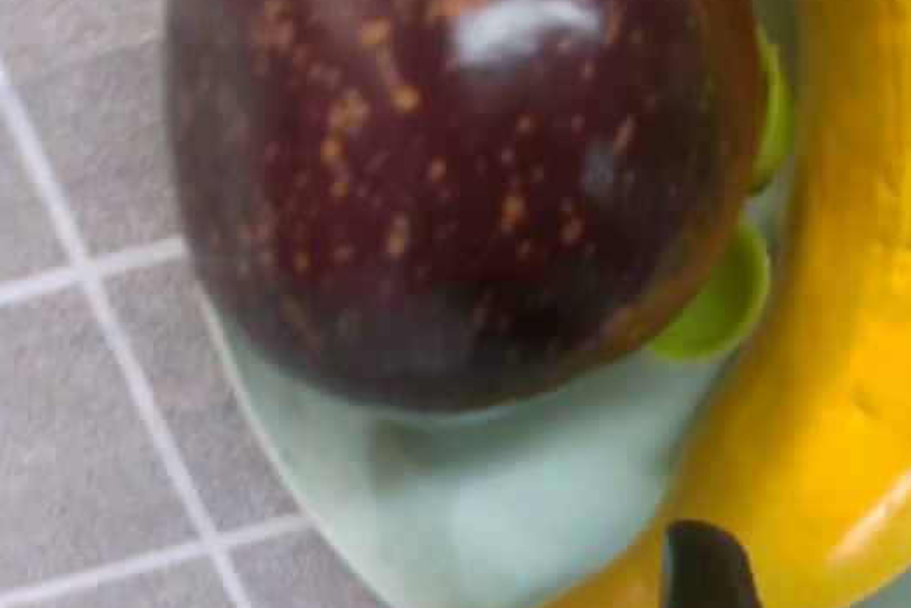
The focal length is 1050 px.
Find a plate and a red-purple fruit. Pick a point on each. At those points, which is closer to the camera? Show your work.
Plate: pixel (467, 518), depth ≈ 16.7 cm
Red-purple fruit: pixel (464, 176), depth ≈ 9.0 cm
Depths: 9.0 < 16.7
Closer: red-purple fruit
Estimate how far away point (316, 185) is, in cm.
9.2
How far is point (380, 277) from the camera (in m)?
0.094
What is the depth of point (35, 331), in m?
0.159
